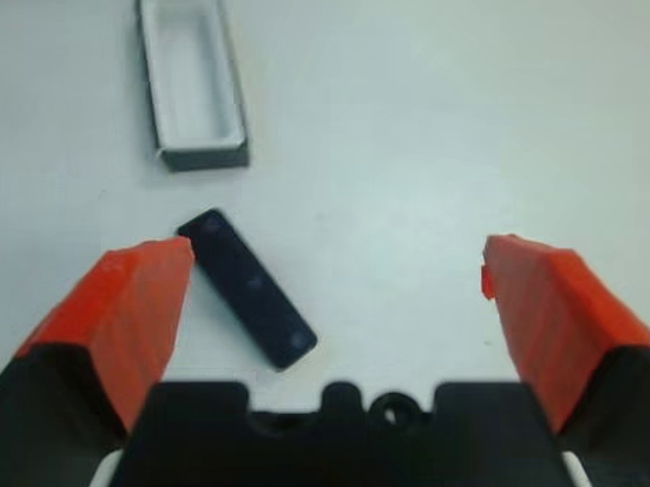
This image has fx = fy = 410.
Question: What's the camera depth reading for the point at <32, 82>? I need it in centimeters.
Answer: approx. 22.9 cm

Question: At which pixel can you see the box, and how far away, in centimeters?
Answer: <194, 72>, 23.0 cm

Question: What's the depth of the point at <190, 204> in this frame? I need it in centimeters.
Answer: approx. 22.4 cm

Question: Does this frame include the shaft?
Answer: no

